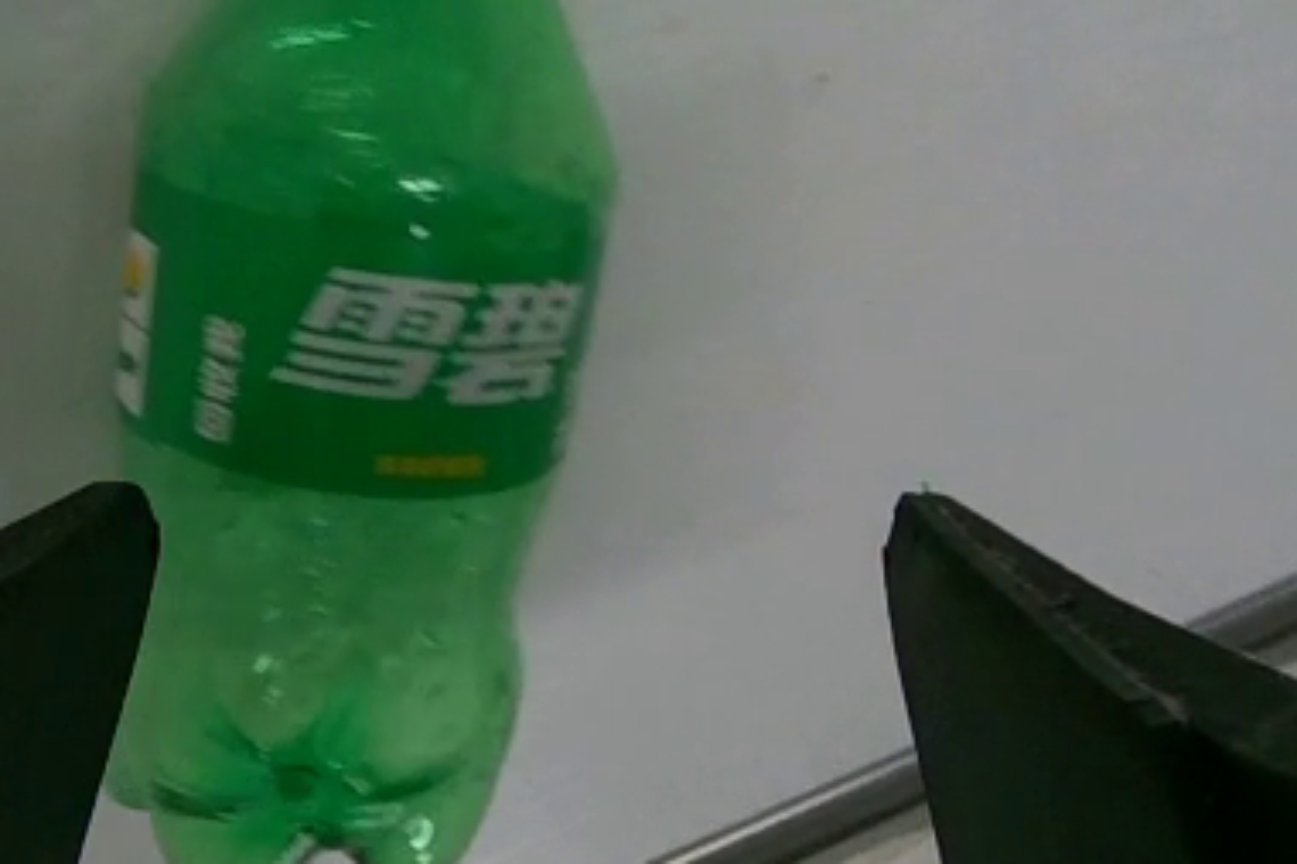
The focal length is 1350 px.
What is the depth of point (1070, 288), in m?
0.266
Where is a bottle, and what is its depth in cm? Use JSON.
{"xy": [377, 169], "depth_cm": 14.2}
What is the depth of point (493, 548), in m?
0.169
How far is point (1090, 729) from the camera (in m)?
0.092
